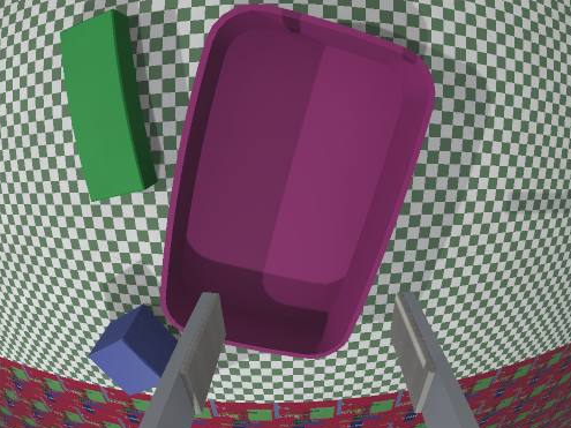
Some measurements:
<question>distance camera the tray near (291, 177)
I need it in centimetres.</question>
<answer>about 21.9 centimeters</answer>
<question>Verify: the cube near (134, 351) has smaller depth from the camera than the block near (106, 106). Return a boolean.</question>
<answer>false</answer>
<question>Estimate the real-world distance between the cube near (134, 351) and the tray near (291, 177). I need it in centimetres.</question>
<answer>about 17.5 centimeters</answer>
